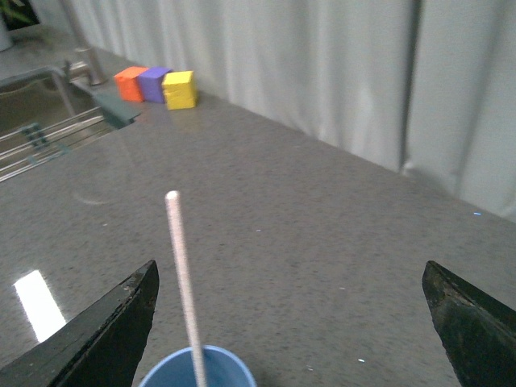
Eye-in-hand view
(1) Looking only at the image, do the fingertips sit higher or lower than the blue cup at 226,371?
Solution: higher
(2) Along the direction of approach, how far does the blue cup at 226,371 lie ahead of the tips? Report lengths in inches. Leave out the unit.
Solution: 2.2
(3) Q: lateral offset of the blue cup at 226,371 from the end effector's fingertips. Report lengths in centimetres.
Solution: 3.0 to the left
